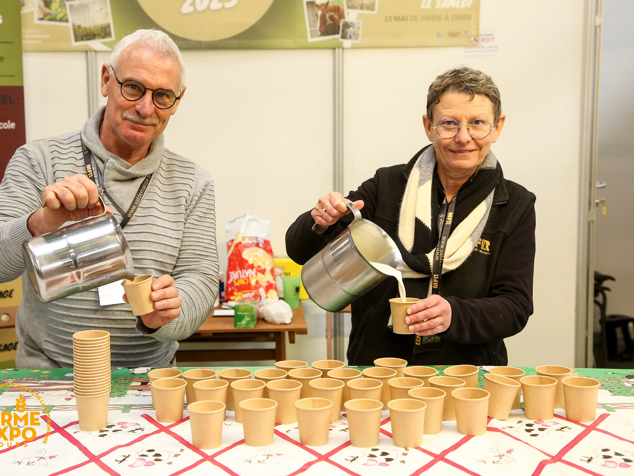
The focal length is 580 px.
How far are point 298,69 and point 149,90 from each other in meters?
1.95

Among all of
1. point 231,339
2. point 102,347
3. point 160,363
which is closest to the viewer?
point 102,347

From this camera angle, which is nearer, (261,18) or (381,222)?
(381,222)

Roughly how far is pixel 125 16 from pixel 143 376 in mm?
2526

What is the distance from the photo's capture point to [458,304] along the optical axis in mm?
1571

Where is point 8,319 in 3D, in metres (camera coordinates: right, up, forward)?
(-1.27, -0.34, 2.36)

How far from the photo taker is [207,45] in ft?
11.1

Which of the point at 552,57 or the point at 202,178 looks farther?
the point at 552,57

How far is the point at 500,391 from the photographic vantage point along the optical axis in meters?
1.27

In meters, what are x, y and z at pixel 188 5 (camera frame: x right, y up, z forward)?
(-0.74, 1.34, 3.34)

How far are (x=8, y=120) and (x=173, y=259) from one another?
7.28 feet

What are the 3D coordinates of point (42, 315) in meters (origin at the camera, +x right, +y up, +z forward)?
(-0.79, -0.22, 1.66)

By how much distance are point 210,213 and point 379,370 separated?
30.3 inches

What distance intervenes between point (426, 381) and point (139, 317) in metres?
0.75

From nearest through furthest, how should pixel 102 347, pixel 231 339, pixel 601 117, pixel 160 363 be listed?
pixel 102 347 → pixel 160 363 → pixel 231 339 → pixel 601 117

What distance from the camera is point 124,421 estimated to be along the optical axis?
4.09 ft

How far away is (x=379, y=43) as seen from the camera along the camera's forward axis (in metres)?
3.40

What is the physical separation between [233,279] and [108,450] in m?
1.95

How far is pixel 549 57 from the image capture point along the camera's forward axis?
344 centimetres

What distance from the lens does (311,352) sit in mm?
3584

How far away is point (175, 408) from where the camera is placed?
4.06 ft

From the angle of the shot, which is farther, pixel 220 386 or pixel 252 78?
pixel 252 78

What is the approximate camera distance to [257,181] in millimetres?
3504
